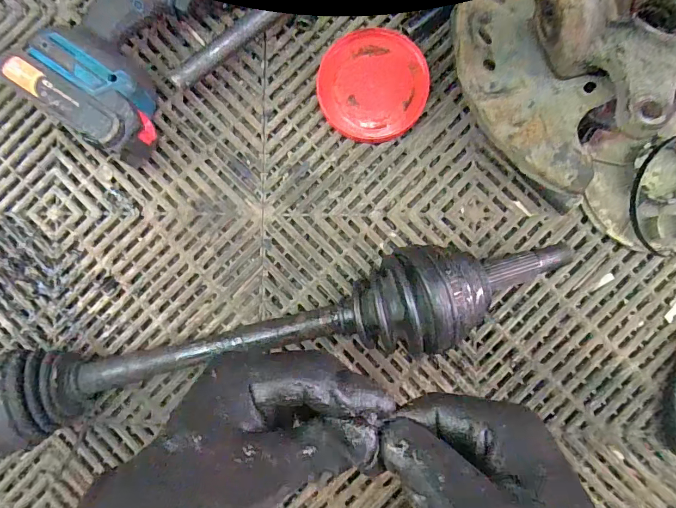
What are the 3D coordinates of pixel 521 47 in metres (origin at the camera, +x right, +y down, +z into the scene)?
(0.136, -0.154, 0.310)

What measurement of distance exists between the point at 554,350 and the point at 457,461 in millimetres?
246

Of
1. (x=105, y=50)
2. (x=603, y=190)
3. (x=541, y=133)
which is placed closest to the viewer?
(x=541, y=133)

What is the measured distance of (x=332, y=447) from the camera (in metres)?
0.202

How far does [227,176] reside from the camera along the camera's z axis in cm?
40.1

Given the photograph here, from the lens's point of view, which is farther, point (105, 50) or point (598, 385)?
point (598, 385)

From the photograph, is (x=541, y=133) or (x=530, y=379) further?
(x=530, y=379)

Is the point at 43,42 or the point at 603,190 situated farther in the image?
the point at 603,190

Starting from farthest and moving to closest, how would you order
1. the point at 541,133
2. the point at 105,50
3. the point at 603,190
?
the point at 603,190
the point at 105,50
the point at 541,133

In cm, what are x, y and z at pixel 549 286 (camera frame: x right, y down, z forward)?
(19.6, 3.1, 38.7)

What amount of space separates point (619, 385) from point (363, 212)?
0.930ft

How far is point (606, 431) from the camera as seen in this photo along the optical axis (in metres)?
0.381

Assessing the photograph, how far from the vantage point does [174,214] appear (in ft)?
1.317

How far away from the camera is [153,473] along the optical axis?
0.642 feet

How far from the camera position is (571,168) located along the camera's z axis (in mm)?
294

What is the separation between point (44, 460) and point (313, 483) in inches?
10.23

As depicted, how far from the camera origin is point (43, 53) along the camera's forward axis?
0.320 metres

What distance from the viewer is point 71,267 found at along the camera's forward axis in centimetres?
40.0

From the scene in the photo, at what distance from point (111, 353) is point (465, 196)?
370 millimetres

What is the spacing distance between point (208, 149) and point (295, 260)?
0.446 feet

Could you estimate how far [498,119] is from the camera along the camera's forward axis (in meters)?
0.305

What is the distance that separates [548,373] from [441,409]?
22.5 cm

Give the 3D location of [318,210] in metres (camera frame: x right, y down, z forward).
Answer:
(-0.019, -0.041, 0.399)
